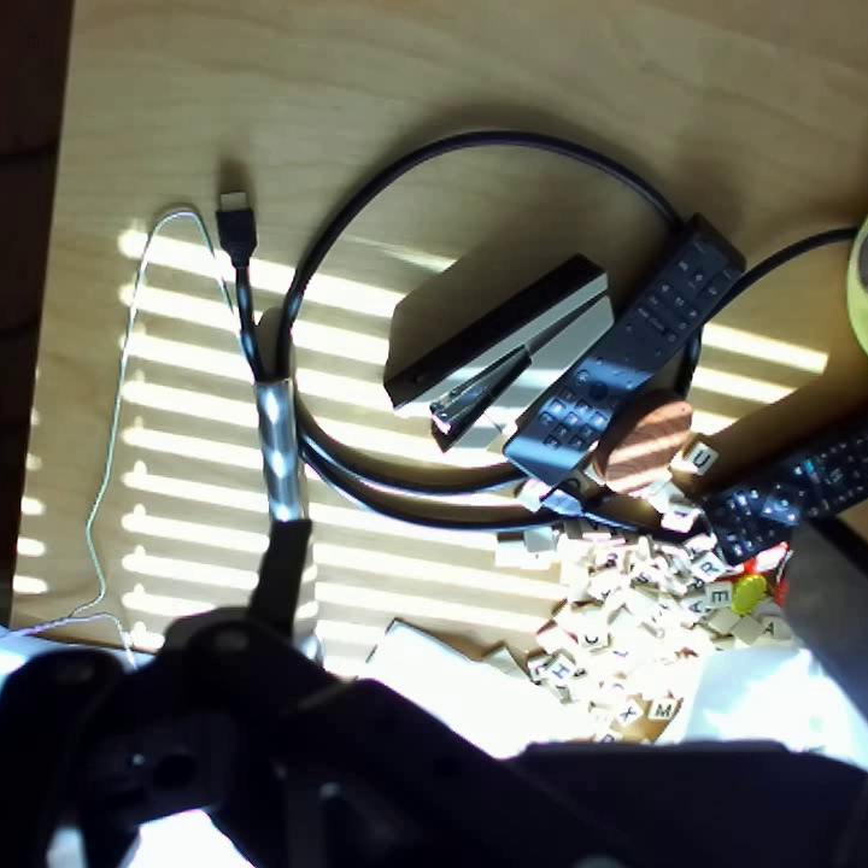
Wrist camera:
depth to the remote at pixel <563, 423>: 53.5 cm.
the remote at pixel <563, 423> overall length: 17.6 cm.
